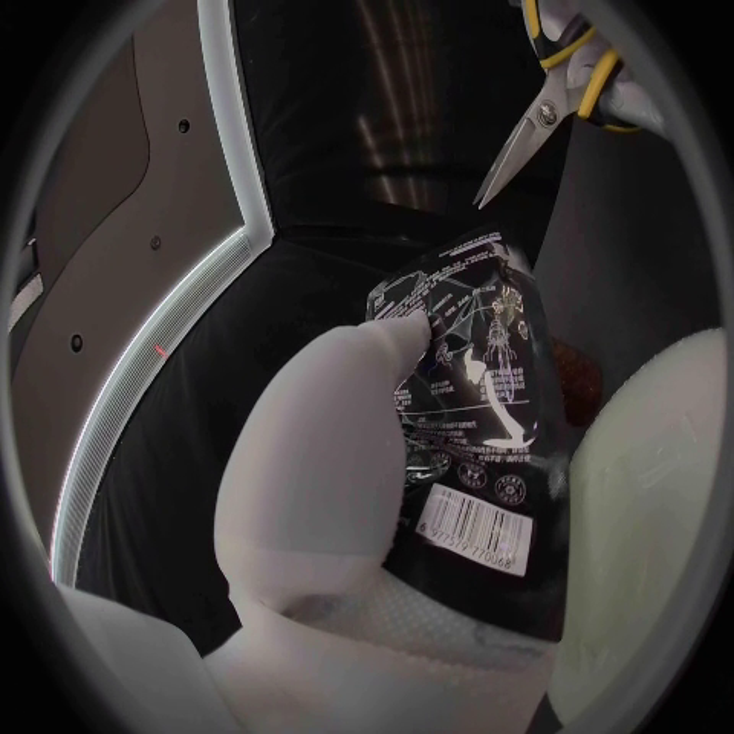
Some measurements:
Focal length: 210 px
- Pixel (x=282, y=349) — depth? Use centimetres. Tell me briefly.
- 85.8 centimetres.
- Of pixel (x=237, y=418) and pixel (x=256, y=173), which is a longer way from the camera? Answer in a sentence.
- It would be pixel (x=256, y=173).
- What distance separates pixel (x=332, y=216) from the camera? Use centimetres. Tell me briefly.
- About 113.9 centimetres from the camera.
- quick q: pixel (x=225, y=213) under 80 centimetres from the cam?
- no
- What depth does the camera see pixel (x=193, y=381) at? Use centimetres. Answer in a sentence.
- I'd say 84.6 centimetres.
